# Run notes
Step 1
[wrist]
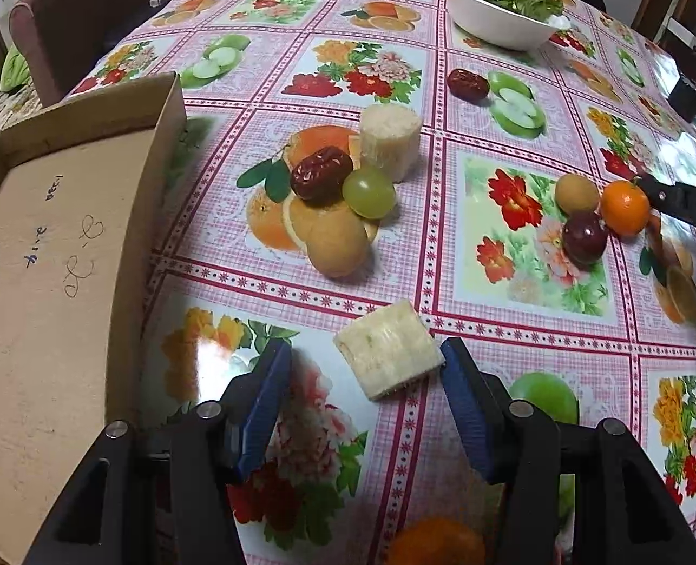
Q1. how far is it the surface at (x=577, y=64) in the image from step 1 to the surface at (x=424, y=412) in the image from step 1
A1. 16.1 inches

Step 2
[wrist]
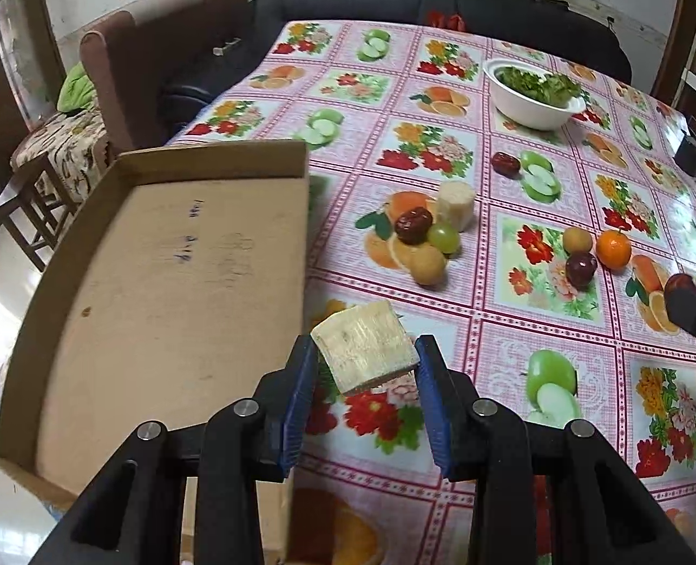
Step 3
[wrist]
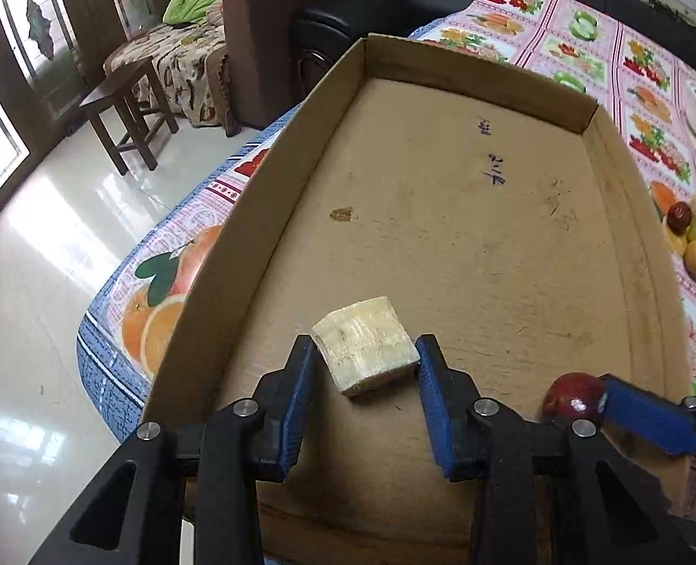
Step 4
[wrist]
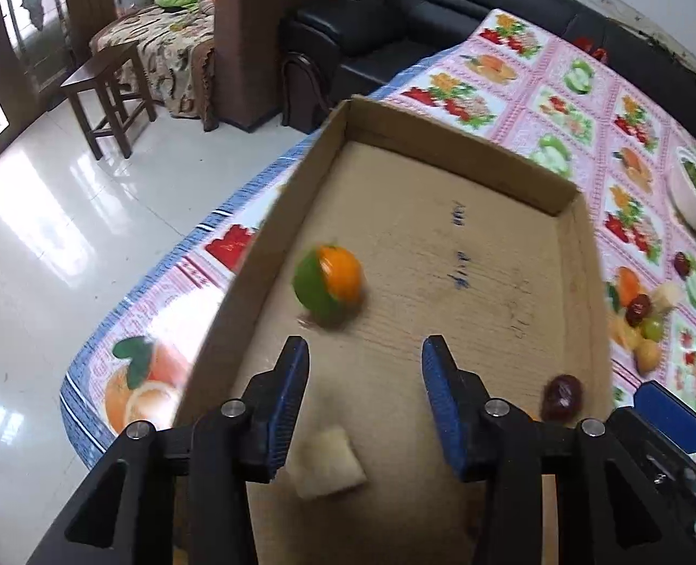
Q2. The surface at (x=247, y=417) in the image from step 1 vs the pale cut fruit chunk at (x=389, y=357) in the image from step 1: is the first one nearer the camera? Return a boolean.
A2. True

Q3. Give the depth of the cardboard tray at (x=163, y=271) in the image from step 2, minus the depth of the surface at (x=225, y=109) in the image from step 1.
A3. 1.4 inches

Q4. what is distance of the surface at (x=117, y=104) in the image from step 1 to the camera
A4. 6.2 inches

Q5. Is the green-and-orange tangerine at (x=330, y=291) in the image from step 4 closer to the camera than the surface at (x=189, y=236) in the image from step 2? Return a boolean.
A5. True

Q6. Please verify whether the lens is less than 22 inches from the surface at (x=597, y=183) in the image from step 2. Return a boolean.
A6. True

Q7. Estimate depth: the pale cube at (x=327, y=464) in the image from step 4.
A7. 4.8 inches

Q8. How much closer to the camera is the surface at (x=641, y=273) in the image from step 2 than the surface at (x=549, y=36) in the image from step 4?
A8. 5.2 inches

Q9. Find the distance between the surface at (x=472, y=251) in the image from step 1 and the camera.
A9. 6.0 inches

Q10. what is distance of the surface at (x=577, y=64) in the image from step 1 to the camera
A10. 10.2 inches

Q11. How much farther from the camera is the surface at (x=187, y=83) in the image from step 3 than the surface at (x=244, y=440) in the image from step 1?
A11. 47.5 inches

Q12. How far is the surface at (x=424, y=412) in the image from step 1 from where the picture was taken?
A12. 4.7 inches

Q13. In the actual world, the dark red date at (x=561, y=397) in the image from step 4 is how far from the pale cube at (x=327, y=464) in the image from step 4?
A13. 5.2 inches

